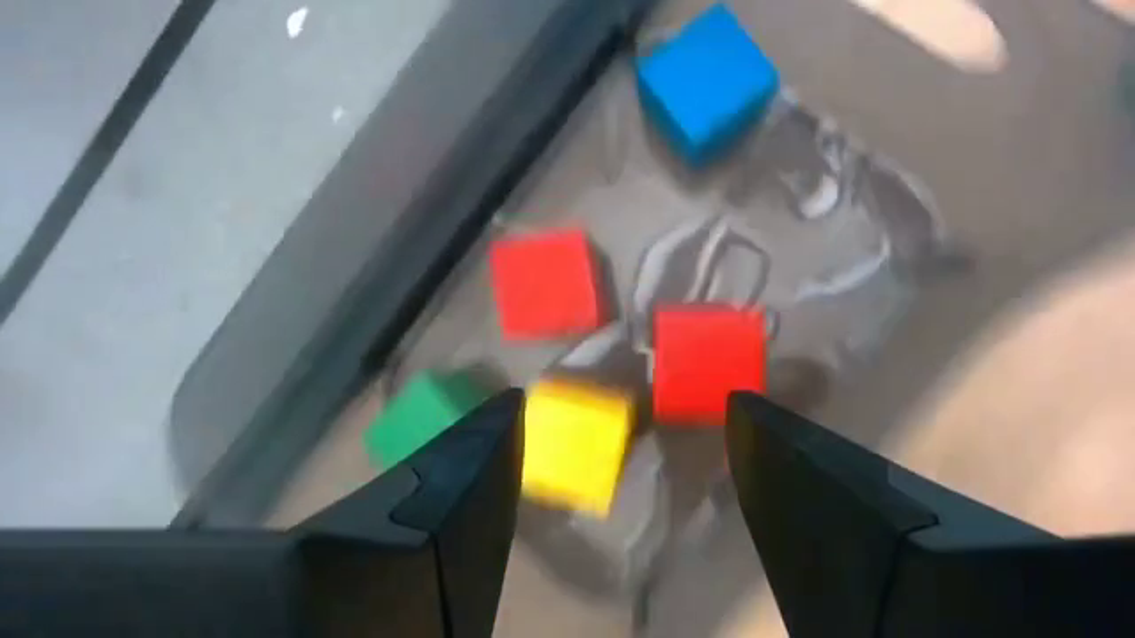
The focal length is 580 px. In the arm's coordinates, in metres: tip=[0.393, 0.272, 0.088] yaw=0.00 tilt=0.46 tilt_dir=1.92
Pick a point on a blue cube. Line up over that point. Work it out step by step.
Blue cube: pixel (706, 80)
Going straight down, the gripper lands at: (642, 404)
Offset right in the picture ≈ 0.021 m
Offset up in the picture ≈ 0.091 m
Picture right, in the arm's axes = (cos(yaw), sin(yaw)) = (cos(0.00), sin(0.00)) = (1.000, 0.000)
Picture up, in the arm's axes = (-sin(yaw), cos(yaw)) = (0.000, 1.000)
Move = offset right × picture right + offset up × picture up = 0.021 × (1.000, 0.000) + 0.091 × (0.000, 1.000) = (0.021, 0.091) m
Goal = tip + move = (0.393, 0.272) + (0.021, 0.091) = (0.414, 0.363) m
Distance to move = √(0.021² + 0.091²) = 0.093 m
Already lined up (within 0.02 m)? 0.093 ≥ 0.02, so no
